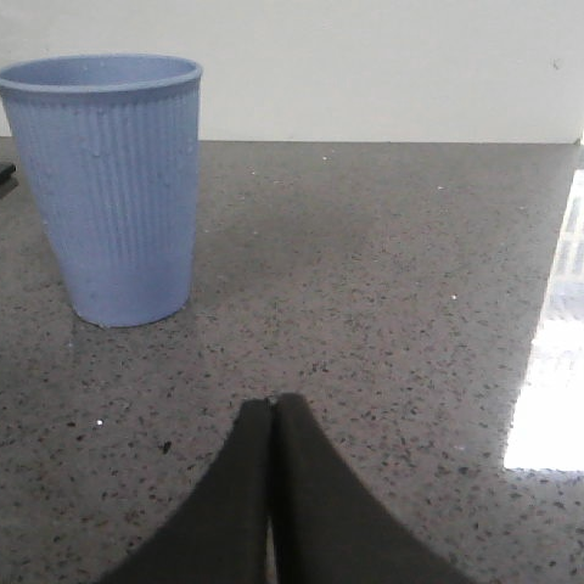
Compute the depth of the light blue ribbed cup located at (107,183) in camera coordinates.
about 23.1 cm
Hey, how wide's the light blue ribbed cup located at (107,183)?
about 6.8 cm
